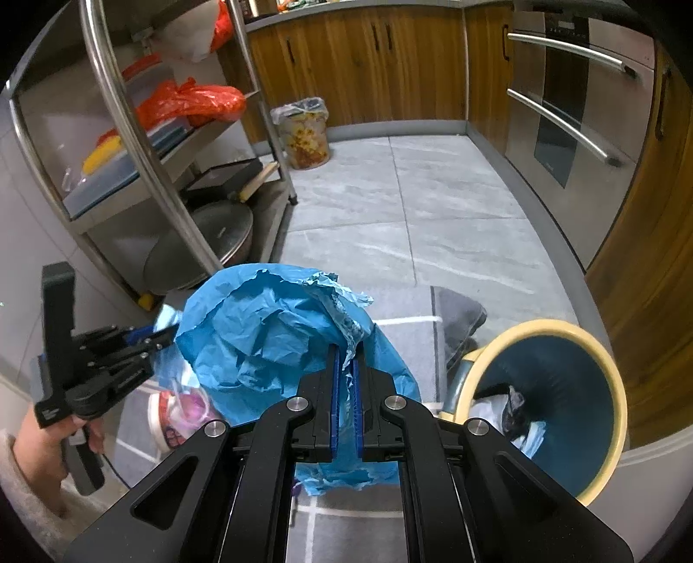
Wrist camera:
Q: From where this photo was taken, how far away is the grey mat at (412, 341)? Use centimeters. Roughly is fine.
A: 33 cm.
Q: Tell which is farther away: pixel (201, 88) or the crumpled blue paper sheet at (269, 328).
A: Pixel (201, 88).
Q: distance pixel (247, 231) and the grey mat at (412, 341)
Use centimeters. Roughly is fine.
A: 43 cm.
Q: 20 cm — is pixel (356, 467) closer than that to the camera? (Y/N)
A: Y.
